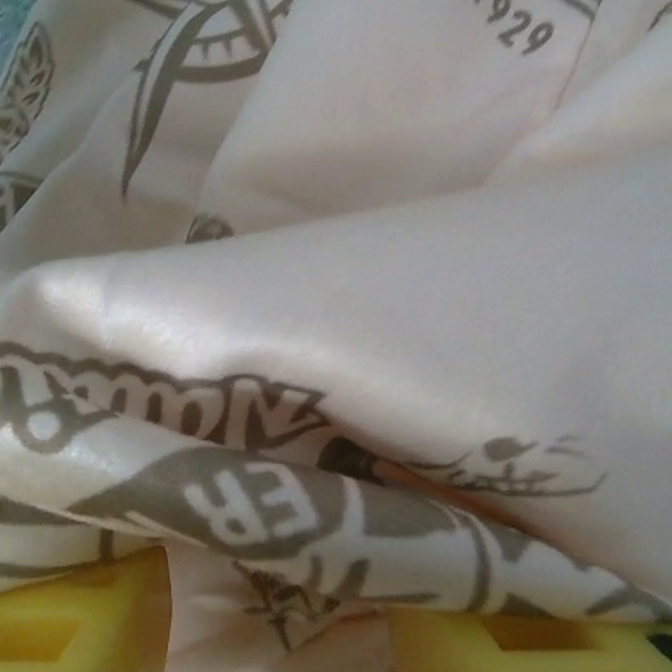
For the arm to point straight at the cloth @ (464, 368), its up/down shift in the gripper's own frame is 39 millimetres up.
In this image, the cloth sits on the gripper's right.
